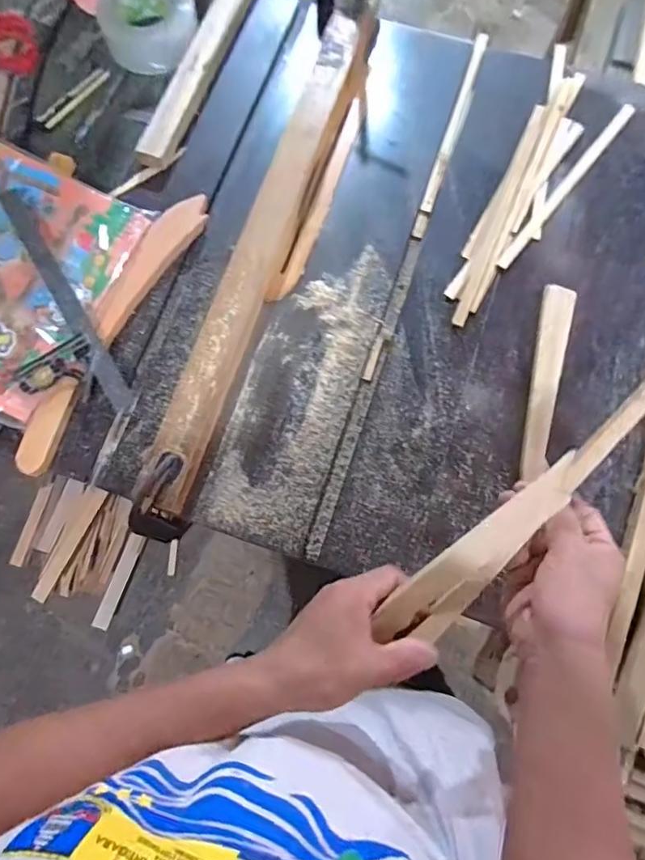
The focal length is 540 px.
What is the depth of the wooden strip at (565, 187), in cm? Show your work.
Edge pixels: (632, 105), (498, 269)
Actual span ≈ 27.6 cm
Apparent span = √((632 − 498)² + (269 − 105)²) = 212 px
Distance from the camera = focal length × actual span / apparent span = 540 × 27.6 / 212 = 70.3 cm
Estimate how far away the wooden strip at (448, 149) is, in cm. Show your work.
Edge pixels: (485, 34), (416, 241)
Actual span ≈ 29.7 cm
Apparent span = √((485 − 416)² + (241 − 34)²) = 218 px
Distance from the camera = focal length × actual span / apparent span = 540 × 29.7 / 218 = 73.6 cm
